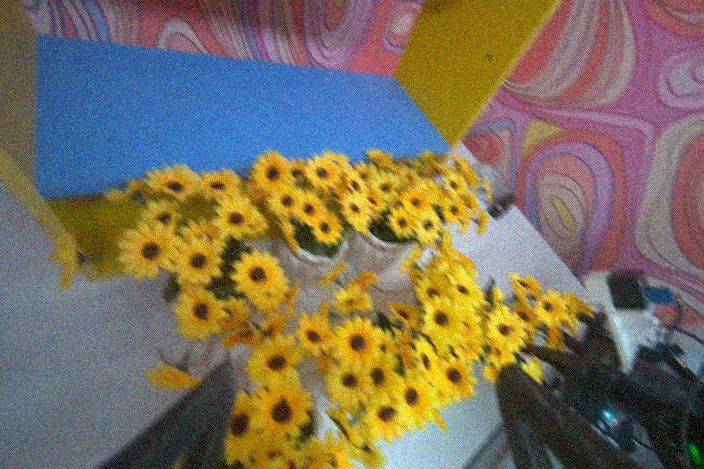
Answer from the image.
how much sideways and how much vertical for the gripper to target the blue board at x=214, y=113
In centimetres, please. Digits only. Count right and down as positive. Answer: -17.0, -6.0
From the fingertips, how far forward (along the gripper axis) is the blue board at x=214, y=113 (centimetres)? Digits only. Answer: 25.9
